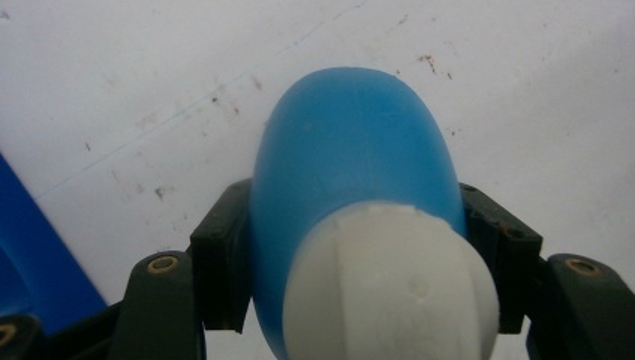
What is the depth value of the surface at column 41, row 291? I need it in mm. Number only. 191
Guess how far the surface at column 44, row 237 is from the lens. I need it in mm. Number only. 214
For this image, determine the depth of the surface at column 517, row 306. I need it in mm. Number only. 80
